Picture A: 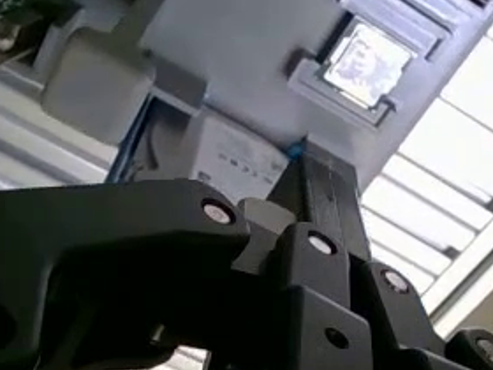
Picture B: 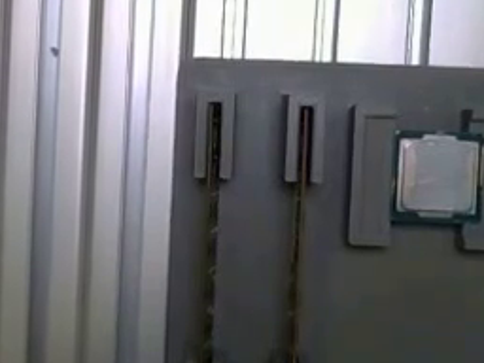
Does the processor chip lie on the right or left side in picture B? Right.
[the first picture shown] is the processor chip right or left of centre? Right.
